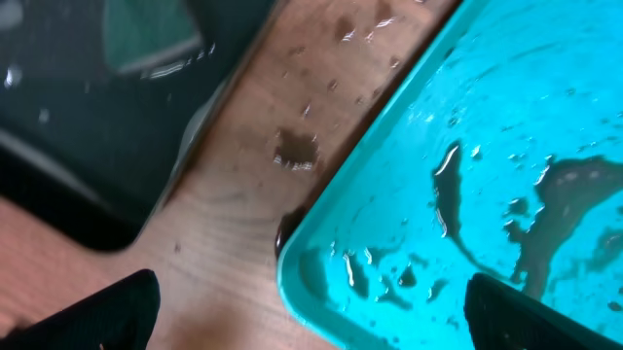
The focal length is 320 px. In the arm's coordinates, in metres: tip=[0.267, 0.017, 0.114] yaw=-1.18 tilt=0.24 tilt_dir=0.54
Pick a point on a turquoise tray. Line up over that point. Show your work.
Turquoise tray: pixel (507, 101)
Going straight down, the gripper lands at: (318, 186)
Error right in the image: about 0.115 m
Error up in the image: about 0.058 m
Image right, in the arm's axes = (cos(yaw), sin(yaw)) = (cos(-1.18), sin(-1.18)) = (0.381, -0.925)
Image up, in the arm's axes = (-sin(yaw), cos(yaw)) = (0.925, 0.381)
Move = error right * image right + error up * image up = 0.115 * (0.381, -0.925) + 0.058 * (0.925, 0.381) = (0.097, -0.084) m
Goal = tip + move = (0.267, 0.017) + (0.097, -0.084) = (0.364, -0.067) m
Distance to move = sqrt(0.097^2 + (-0.084)^2) = 0.128 m
Lined up already (within 0.02 m)? 0.128 >= 0.02, so no
